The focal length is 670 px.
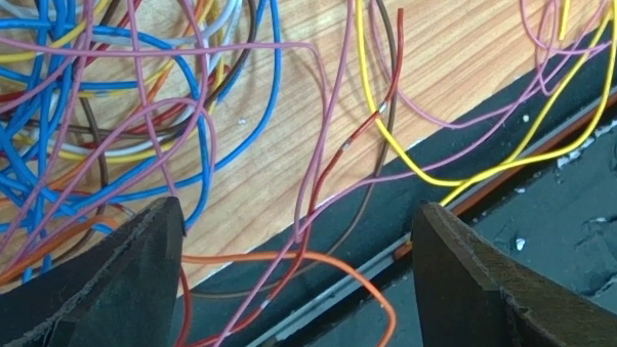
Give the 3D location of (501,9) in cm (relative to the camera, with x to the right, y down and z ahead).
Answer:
(7.2, -6.1, 24.5)

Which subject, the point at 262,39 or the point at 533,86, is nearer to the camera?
the point at 262,39

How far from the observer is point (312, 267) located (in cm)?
23.0

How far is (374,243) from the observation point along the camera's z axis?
241 mm

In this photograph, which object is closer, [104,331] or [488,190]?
[104,331]

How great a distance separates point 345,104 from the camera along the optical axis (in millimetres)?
220

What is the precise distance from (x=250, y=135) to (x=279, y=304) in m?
0.066

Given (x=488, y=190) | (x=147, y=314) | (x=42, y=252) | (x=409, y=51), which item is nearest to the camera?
(x=147, y=314)

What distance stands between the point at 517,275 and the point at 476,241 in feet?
0.058

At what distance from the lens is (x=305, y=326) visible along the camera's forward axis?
0.766ft

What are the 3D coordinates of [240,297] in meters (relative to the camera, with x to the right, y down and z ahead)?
(-0.022, 0.040, 0.219)

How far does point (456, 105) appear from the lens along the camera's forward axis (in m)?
0.242

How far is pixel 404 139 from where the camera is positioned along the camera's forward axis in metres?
0.234

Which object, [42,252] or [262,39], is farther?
[262,39]

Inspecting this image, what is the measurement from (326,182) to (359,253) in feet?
0.109

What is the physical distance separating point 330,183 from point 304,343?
5.5 cm

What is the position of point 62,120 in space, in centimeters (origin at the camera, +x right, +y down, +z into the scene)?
(-6.3, -1.4, 16.9)

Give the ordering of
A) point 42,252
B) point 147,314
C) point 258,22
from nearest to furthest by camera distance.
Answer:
point 147,314 → point 42,252 → point 258,22

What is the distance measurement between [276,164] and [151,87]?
47 mm

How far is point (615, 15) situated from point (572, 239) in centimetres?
9.3

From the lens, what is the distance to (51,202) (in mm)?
167

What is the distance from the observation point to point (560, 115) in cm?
27.3

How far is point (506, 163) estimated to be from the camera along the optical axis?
25.7 cm
